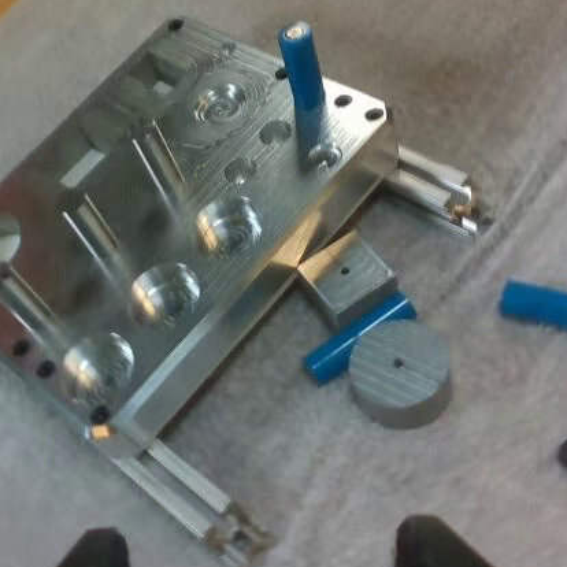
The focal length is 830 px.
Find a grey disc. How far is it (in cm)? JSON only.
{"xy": [397, 367], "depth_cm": 41.8}
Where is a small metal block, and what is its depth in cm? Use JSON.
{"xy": [347, 280], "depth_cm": 45.0}
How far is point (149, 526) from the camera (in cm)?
44.4
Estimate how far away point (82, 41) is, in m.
0.659
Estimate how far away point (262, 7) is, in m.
0.621
